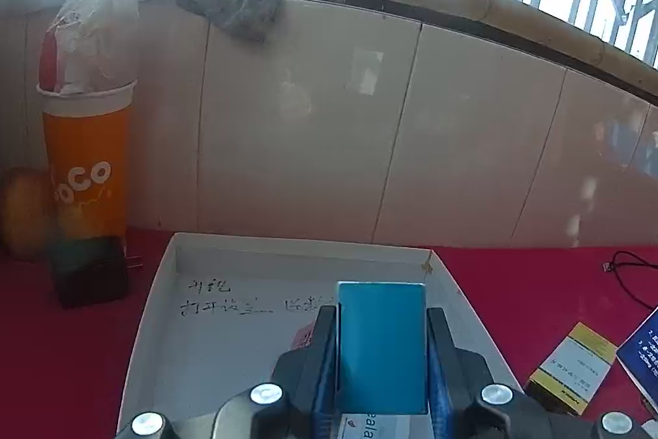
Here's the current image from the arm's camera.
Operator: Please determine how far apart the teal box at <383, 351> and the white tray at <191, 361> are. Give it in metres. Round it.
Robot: I'd say 0.22 meters.
